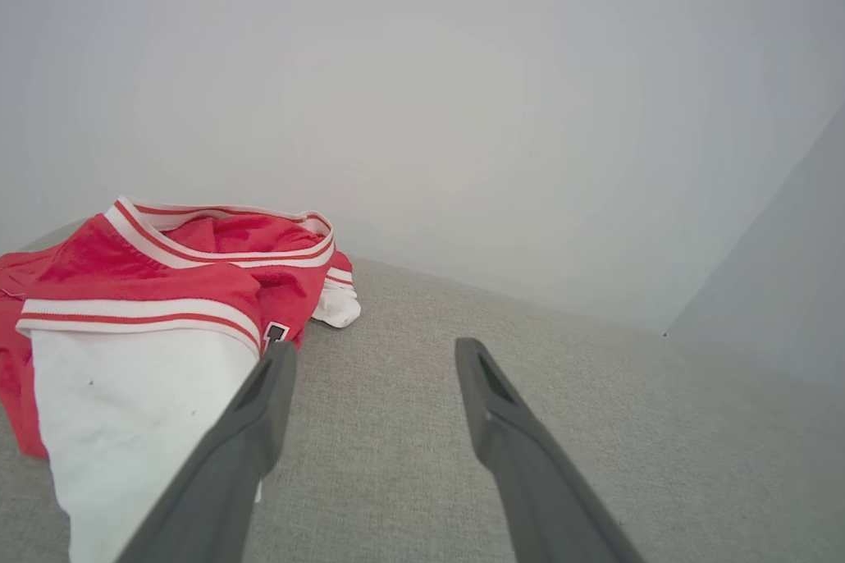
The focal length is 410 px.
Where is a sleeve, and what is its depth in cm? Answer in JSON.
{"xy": [337, 310], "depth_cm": 31.7}
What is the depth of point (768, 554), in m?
0.222
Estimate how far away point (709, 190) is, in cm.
60.4
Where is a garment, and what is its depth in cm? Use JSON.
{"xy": [173, 286], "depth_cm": 21.1}
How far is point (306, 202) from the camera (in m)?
0.588
